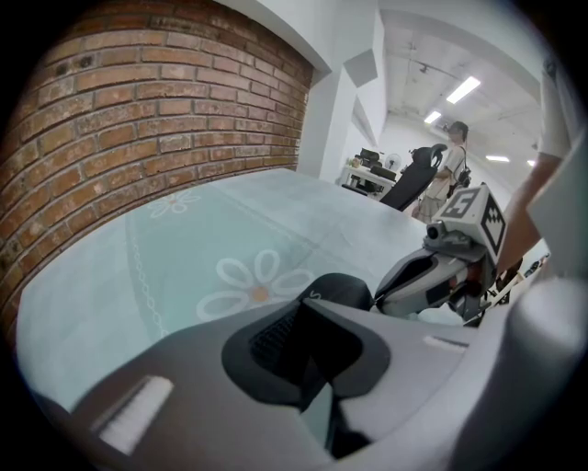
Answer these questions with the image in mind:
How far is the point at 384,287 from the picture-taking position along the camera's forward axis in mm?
144

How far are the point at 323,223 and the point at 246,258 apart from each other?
0.671 ft

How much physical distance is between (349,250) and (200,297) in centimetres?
26.3

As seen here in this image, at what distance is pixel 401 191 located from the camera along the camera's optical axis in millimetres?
728

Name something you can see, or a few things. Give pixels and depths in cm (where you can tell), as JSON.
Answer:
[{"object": "case", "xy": [343, 288], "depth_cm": 13.4}, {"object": "person", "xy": [453, 161]}, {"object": "office chair", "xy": [408, 184], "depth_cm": 68.5}, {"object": "brick wall", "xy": [139, 119]}]

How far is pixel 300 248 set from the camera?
25.1 cm

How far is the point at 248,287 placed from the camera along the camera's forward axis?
0.17m

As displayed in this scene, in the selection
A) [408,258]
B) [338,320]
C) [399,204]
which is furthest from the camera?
[399,204]

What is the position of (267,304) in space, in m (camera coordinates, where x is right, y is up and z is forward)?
(-0.034, -0.088, 0.160)

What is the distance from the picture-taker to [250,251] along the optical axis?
0.736 ft

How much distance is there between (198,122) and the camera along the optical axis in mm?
341

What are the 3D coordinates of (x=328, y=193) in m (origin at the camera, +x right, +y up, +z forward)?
(0.128, 0.154, 0.513)

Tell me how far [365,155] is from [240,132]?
208.3 cm

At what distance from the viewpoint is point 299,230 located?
0.968 ft

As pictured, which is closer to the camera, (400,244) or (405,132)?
(400,244)

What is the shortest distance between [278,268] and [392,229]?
14.63 inches

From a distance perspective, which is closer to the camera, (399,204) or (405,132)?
(399,204)

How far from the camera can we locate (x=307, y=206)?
1.289ft
